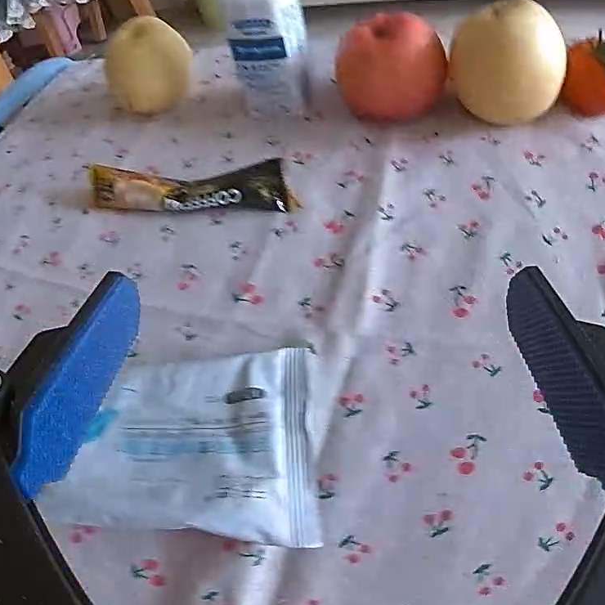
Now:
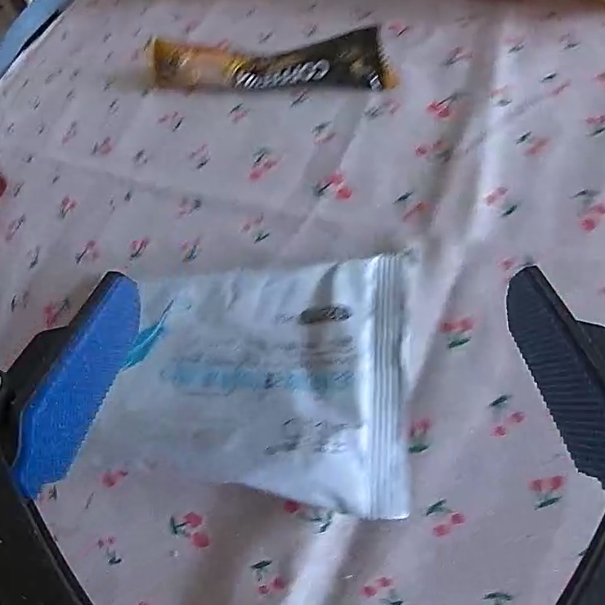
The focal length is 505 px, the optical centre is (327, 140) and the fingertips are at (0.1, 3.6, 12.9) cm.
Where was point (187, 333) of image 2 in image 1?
[135, 414]
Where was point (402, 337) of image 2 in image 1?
[306, 410]
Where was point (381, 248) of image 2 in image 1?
[287, 342]
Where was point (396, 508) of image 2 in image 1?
[313, 539]
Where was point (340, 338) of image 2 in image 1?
[257, 412]
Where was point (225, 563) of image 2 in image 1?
[180, 599]
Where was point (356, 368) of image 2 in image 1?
[272, 434]
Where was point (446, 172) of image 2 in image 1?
[340, 279]
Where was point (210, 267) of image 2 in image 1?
[150, 362]
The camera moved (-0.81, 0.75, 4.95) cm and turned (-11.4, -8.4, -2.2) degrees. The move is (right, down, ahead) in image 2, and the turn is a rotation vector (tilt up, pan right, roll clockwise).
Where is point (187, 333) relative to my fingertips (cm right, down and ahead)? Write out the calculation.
Match in image 1: (135, 414)
Lens distortion: too large to triangulate
Estimated depth ≈ 17.3 cm
Right of the camera ≈ -5.2 cm
Down from the camera ≈ 7.2 cm
Offset = (right, down, depth) - fingertips = (-5.2, 7.2, 17.3) - (0.1, 3.6, 12.9) = (-5.3, 3.6, 4.4) cm
Between the fingers? no
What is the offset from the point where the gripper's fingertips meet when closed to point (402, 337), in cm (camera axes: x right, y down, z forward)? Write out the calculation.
Match in image 1: (306, 410)
Lens distortion: too large to triangulate
Estimated depth ≈ 16.1 cm
Right of the camera ≈ 2.5 cm
Down from the camera ≈ 6.7 cm
Offset = (right, down, depth) - fingertips = (2.5, 6.7, 16.1) - (0.1, 3.6, 12.9) = (2.4, 3.1, 3.2) cm
Between the fingers? no
